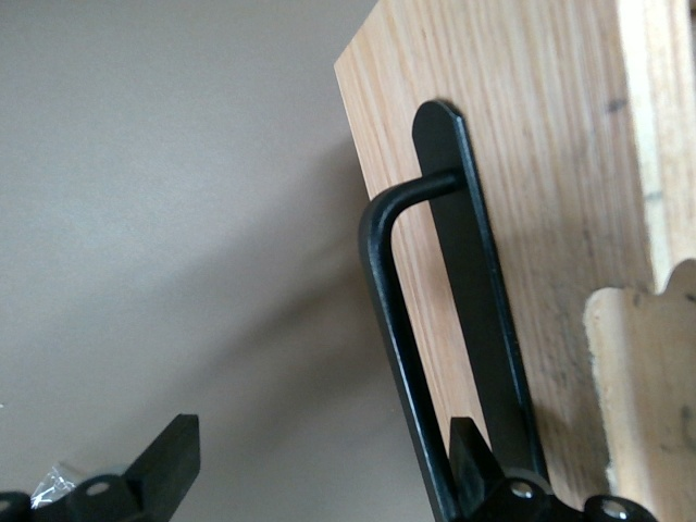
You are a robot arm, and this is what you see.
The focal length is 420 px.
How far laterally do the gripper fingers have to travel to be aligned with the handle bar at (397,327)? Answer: Right by 25 mm
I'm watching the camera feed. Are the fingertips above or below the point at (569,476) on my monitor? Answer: Above
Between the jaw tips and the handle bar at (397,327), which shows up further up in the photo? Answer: The handle bar at (397,327)
